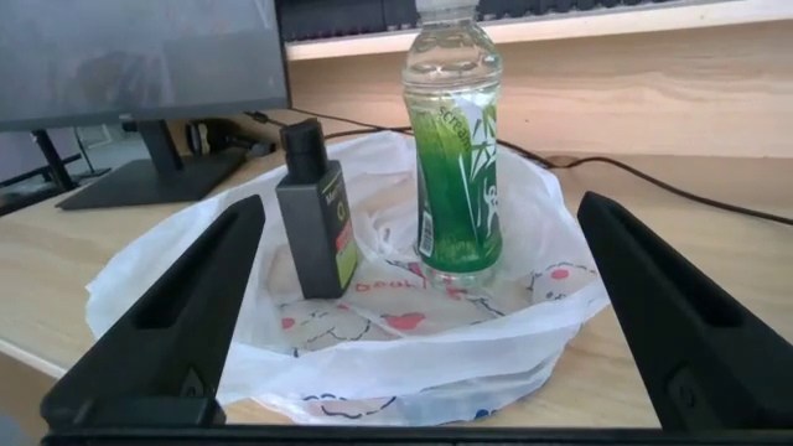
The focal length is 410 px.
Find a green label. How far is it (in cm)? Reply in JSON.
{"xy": [455, 136], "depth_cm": 27.3}
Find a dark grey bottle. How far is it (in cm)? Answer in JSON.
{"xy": [315, 212], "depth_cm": 30.2}
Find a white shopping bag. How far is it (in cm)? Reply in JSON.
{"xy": [148, 268], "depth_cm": 27.3}
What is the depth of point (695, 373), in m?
0.074
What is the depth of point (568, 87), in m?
0.537
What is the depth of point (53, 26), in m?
0.556
